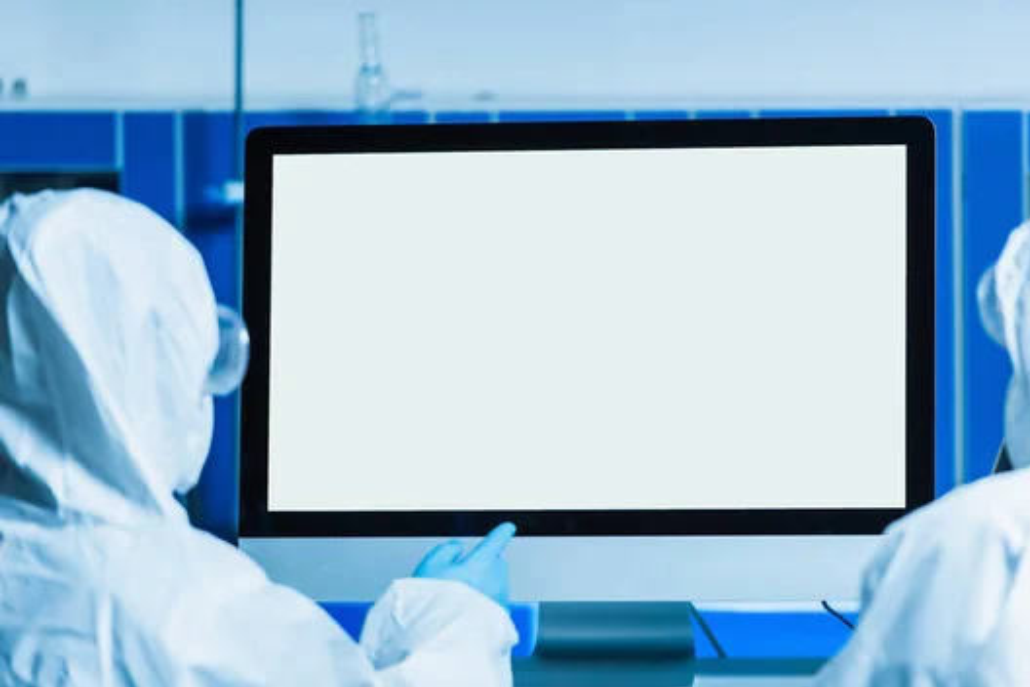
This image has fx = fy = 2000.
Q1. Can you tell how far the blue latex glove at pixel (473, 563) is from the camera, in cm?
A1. I'd say 181.5 cm.

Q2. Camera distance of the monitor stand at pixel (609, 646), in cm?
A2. 198.6 cm or so.

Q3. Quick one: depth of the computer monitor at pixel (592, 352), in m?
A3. Maybe 1.911 m.

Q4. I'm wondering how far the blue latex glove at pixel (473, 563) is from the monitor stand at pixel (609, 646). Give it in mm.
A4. Estimated: 234 mm.

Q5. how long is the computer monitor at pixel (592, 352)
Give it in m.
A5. It measures roughly 0.648 m.

